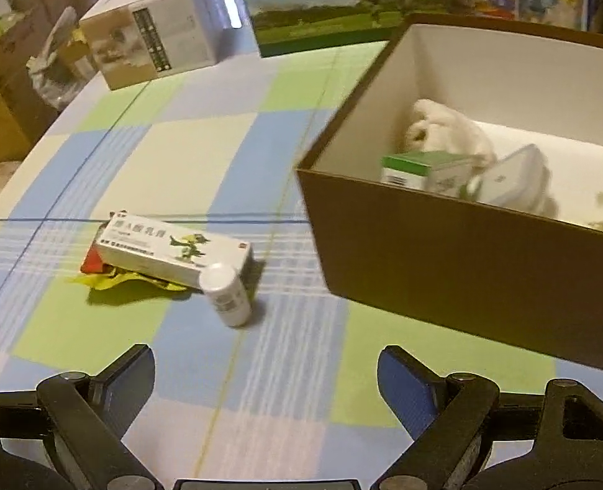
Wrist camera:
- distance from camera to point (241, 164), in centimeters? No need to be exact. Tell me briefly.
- In camera coordinates, point (241, 164) has a depth of 48 centimetres.
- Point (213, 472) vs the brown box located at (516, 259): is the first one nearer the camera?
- no
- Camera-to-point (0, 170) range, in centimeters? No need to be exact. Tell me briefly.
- Seen from the camera, point (0, 170) lies at a depth of 117 centimetres.
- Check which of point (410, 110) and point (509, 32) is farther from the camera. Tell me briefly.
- Given point (410, 110) and point (509, 32), the farther one from the lens is point (410, 110).
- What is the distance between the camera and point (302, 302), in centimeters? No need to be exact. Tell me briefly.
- Relative to the camera, point (302, 302) sits at a depth of 35 centimetres.
